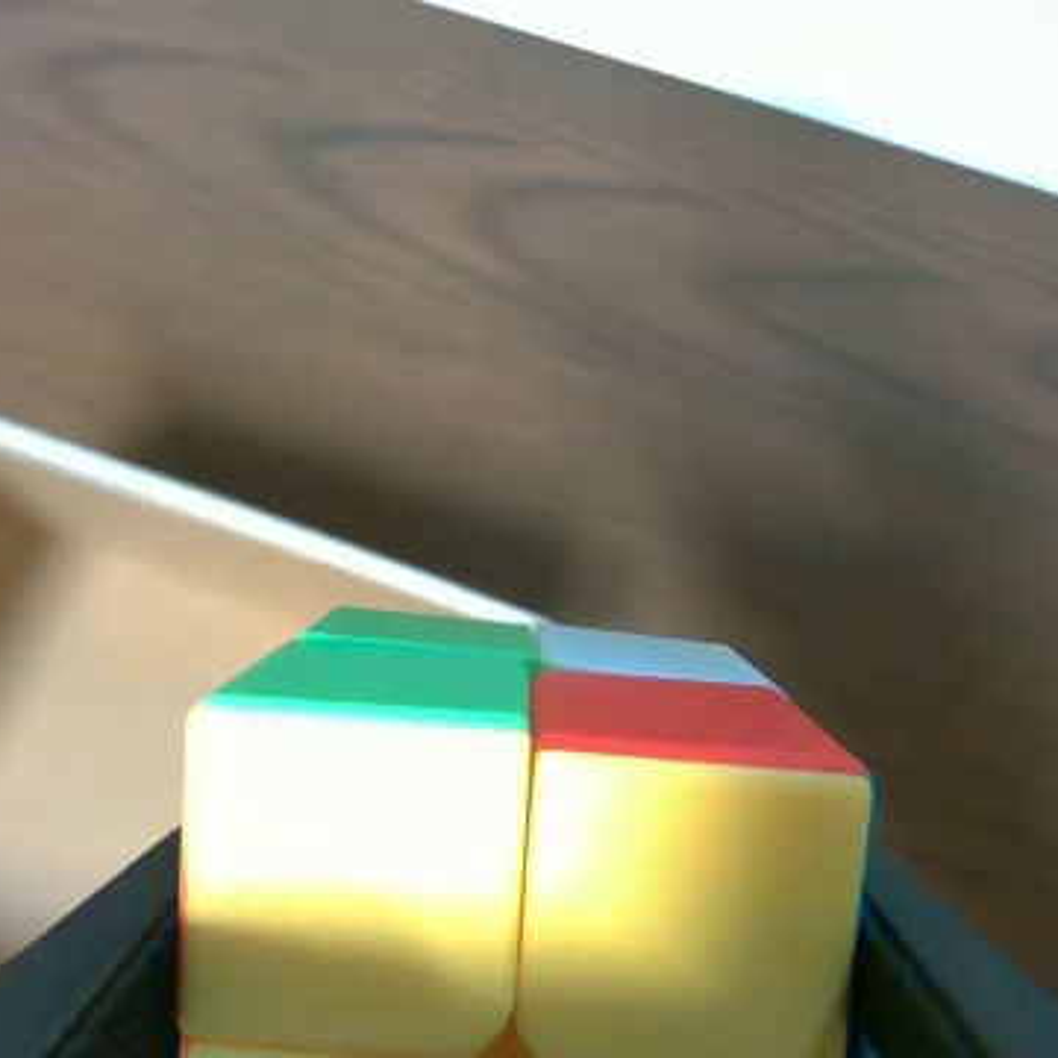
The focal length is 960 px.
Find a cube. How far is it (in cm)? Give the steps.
Pixel: (697, 792)
Endpoints: (530, 862), (859, 879)
Apparent size = sqrt((859 - 530)**2 + (879 - 862)**2) = 329 px
True size ~ 2.4 cm
Distance = focal length * true size / apparent size = 960 * 2.4 / 329 = 7.0 cm
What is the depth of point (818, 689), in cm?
33.9
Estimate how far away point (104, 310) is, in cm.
38.2
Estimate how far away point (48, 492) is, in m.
0.285
